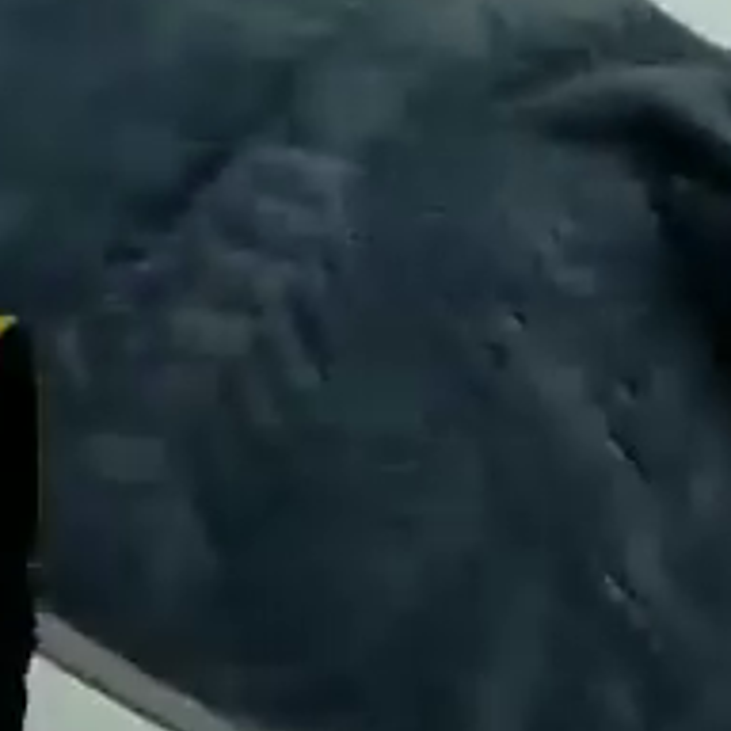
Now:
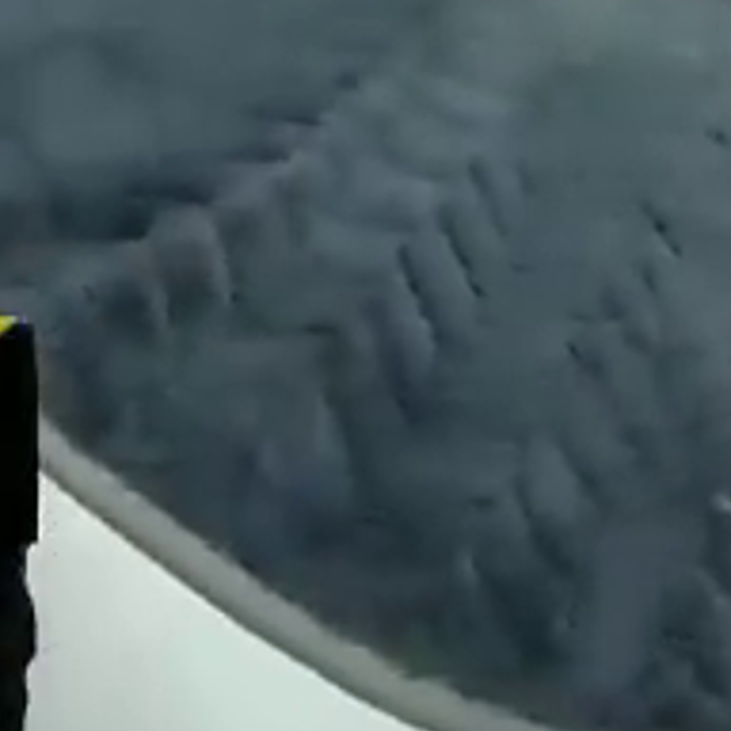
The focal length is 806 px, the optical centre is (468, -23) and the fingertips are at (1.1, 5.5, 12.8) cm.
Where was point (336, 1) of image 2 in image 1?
[210, 66]
